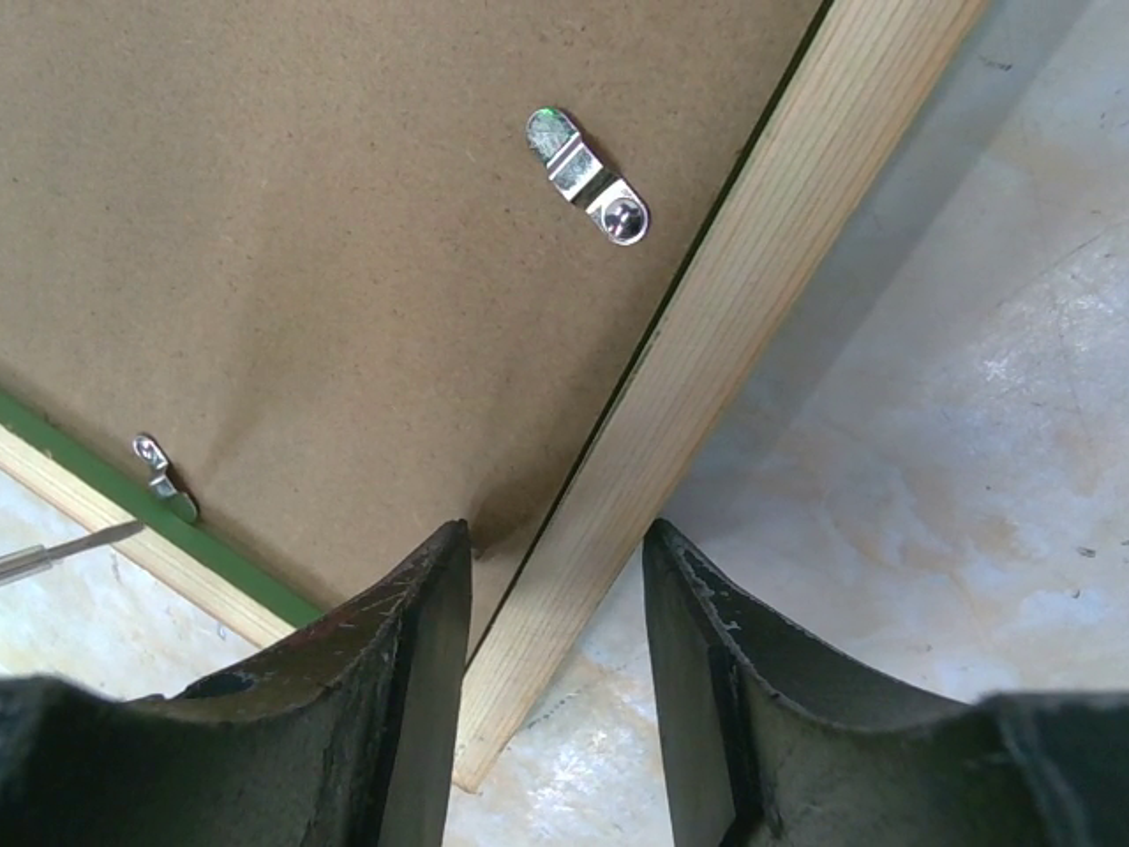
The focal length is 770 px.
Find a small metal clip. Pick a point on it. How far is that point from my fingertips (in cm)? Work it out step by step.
Where the fingertips would meet: pixel (558, 534), depth ≈ 14.9 cm
Small metal clip: pixel (591, 186), depth ≈ 12.0 cm
Forward = object depth - fingertip depth = 12.0 - 14.9 = -2.9 cm
Right of the fingertips ≈ 0.6 cm
Down from the fingertips ≈ -5.9 cm
Distance = √(forward² + right² + down²) = √((-2.9)² + 0.6² + (-5.9)²) = 6.6 cm
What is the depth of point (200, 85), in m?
0.135
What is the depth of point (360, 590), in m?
0.177
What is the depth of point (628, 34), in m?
0.110
